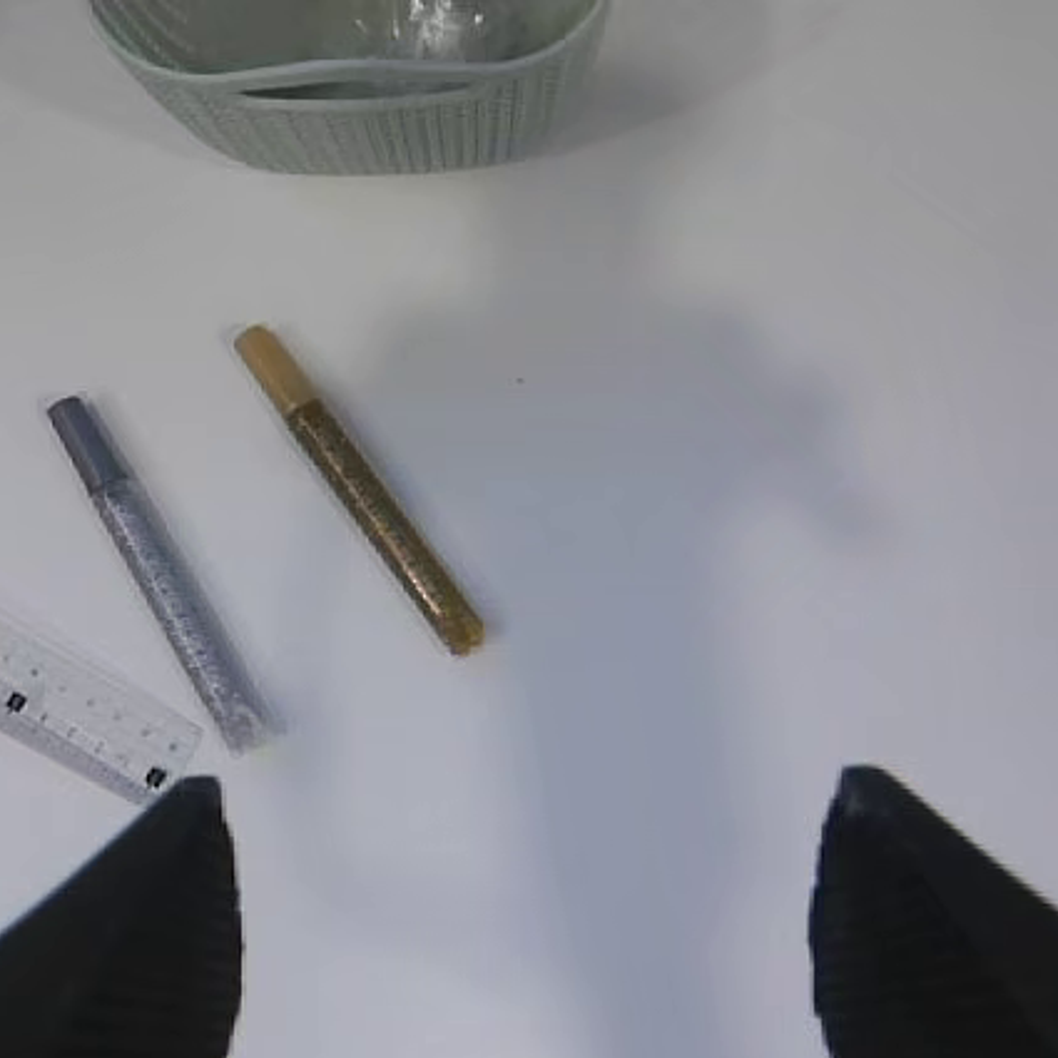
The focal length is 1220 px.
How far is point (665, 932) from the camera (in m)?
0.391
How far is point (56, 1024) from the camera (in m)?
0.078
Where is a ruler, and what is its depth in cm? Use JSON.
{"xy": [23, 685], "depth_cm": 39.6}
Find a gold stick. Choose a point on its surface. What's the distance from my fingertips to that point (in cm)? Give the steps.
Where the fingertips would meet: pixel (518, 805), depth ≈ 12.1 cm
Gold stick: pixel (434, 591), depth ≈ 39.3 cm
Forward = object depth − fingertip depth = 39.3 − 12.1 = 27.2 cm
Right of the fingertips ≈ -3.0 cm
Down from the fingertips ≈ -1.2 cm
Total distance = √(forward² + right² + down²) = √(27.2² + (-3.0)² + (-1.2)²) = 27.4 cm
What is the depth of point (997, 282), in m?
0.417
